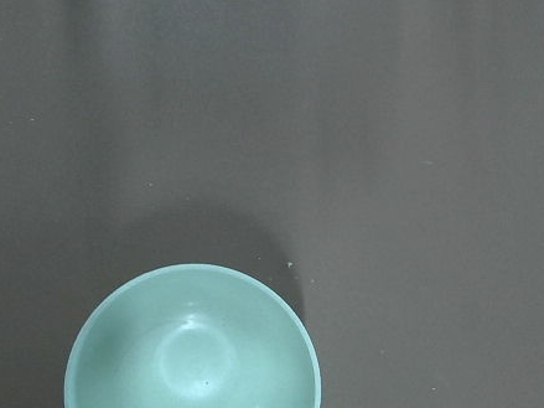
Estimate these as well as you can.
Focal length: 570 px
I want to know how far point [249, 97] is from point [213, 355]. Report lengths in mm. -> That's roughly 163 millimetres.
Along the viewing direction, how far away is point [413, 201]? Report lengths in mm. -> Depth: 371 millimetres.
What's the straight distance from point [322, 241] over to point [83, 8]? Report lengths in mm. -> I'd say 208 millimetres.
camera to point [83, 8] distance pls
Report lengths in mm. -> Point [83, 8] sits about 354 millimetres away.
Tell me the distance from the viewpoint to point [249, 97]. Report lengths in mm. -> 363 millimetres from the camera.
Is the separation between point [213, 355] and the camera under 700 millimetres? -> Yes
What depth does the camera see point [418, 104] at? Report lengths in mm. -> Close to 374 millimetres.
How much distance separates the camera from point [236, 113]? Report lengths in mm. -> Around 362 millimetres.
